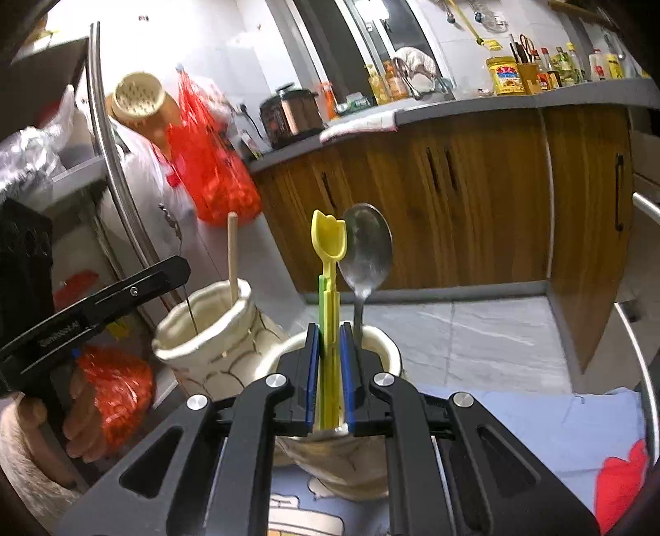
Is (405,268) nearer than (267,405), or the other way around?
(267,405)

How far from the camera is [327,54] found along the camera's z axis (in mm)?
1183

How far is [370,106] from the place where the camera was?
46.97 inches

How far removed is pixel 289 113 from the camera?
0.944 meters

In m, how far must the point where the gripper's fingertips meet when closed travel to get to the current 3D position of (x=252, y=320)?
0.051

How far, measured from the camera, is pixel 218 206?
809 mm

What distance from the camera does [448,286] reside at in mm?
969

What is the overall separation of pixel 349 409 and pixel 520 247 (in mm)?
982

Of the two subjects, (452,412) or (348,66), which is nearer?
(452,412)

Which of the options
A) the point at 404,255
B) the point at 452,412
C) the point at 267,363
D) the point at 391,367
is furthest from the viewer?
the point at 404,255

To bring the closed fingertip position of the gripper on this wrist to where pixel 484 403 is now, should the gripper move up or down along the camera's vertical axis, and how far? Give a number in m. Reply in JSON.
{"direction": "down", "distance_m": 0.077}

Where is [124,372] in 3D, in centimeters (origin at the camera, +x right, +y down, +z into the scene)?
(-39.6, 19.9, 34.9)

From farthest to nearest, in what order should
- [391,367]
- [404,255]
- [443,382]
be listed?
1. [404,255]
2. [443,382]
3. [391,367]

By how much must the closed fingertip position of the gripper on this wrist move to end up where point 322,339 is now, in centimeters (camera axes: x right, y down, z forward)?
(-0.3, -0.5, -1.4)

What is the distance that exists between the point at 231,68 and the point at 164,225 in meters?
1.011

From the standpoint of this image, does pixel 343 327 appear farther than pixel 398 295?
No

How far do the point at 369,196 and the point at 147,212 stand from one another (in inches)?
28.91

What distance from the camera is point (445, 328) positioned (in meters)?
0.911

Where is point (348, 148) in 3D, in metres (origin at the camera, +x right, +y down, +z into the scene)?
(0.077, -0.438, 0.832)

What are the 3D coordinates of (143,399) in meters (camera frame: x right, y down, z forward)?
(-0.330, 0.232, 0.325)

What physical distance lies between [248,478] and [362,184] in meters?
0.933

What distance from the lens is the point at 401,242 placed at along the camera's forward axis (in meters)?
0.952

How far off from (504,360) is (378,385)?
874 millimetres

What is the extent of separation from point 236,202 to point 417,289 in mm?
804

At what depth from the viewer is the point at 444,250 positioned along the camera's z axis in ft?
2.925

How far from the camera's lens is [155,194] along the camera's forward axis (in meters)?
0.521

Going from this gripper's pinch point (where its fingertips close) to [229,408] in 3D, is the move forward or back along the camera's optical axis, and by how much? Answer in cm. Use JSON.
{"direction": "back", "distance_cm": 5.8}
